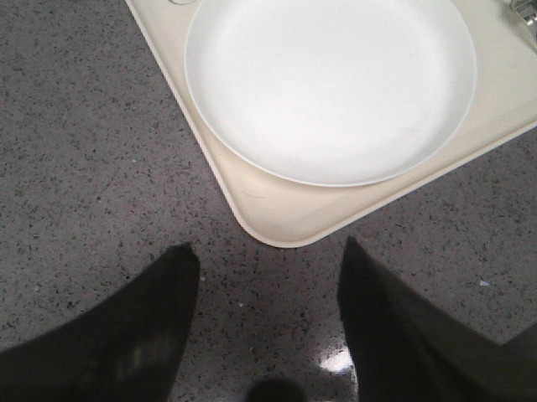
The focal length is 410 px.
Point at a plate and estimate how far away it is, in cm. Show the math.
Pixel: (336, 92)
Opposite edges: (190, 93), (473, 93)
Apparent size = 473 - 190 = 283 px
Physical size ≈ 17.6 cm
Depth = focal length * physical size / apparent size = 410 * 17.6 / 283 = 25.5 cm
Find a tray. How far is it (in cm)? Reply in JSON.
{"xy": [284, 213], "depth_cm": 24.6}
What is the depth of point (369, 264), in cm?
10.4
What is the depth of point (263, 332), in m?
0.222
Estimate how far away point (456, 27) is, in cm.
27.9
